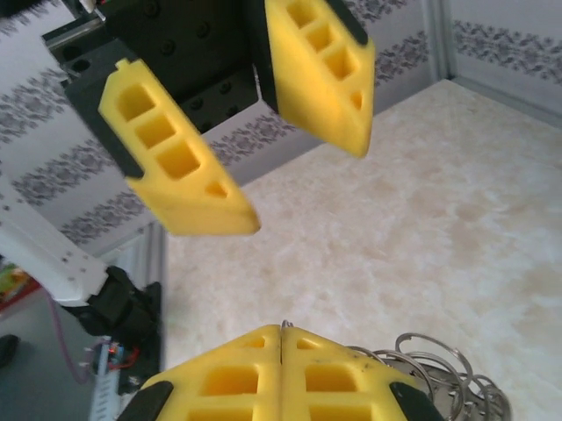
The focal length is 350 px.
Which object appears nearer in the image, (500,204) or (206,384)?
(206,384)

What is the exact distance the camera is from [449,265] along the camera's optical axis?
17.65 inches

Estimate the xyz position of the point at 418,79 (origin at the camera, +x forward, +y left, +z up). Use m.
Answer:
(0.794, -0.317, 0.312)

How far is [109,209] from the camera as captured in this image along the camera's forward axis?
0.787 meters

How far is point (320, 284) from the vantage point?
510 millimetres

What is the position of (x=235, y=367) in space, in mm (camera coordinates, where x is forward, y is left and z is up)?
(71, 9, -31)

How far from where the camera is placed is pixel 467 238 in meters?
0.465

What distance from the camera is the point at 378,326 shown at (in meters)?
0.430

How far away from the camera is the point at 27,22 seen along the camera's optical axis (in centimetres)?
56.0

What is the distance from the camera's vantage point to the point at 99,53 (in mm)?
112

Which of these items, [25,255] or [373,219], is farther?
[373,219]

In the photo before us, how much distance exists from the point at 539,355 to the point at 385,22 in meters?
0.648

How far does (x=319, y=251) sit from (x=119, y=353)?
36.6 cm

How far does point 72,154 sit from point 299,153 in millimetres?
486

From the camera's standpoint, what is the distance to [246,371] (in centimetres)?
7.1

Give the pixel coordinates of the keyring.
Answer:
(439, 373)

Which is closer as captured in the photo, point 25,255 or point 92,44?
point 92,44

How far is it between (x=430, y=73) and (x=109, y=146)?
0.853 metres
